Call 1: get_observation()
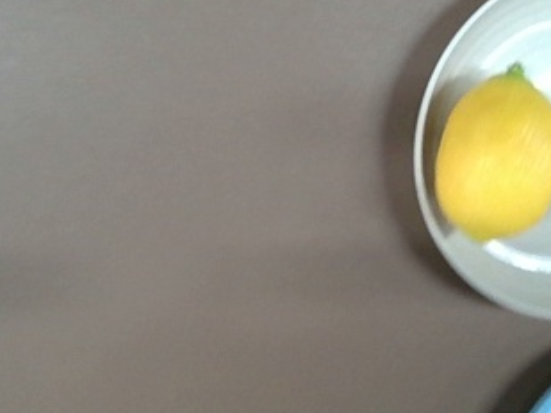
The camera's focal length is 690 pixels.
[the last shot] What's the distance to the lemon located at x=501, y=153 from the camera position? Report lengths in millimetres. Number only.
334
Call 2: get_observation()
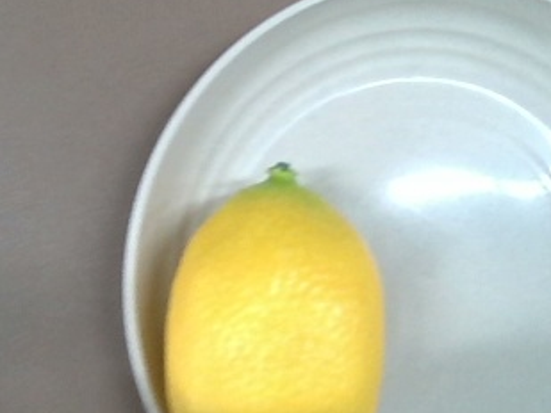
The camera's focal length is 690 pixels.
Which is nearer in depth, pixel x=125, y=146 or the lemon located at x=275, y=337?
lemon located at x=275, y=337
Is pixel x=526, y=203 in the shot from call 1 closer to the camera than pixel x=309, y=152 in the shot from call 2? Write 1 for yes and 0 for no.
0
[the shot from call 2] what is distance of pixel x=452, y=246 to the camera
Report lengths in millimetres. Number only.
235
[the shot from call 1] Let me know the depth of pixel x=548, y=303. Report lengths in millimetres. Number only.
400
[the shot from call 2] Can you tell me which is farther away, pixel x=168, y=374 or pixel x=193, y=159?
pixel x=193, y=159
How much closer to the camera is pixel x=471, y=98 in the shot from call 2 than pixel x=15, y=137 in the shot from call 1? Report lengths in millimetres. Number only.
133
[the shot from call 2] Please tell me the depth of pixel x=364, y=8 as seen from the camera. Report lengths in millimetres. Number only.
221
